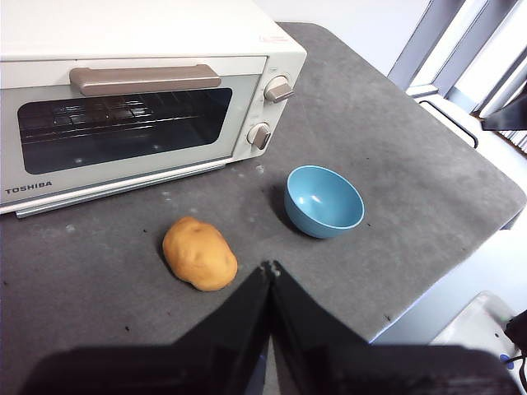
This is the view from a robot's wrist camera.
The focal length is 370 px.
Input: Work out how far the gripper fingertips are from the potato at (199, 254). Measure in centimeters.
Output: Looks like 28.5 centimeters.
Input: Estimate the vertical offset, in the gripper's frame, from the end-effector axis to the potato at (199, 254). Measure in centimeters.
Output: Move the gripper 12.4 centimeters down.
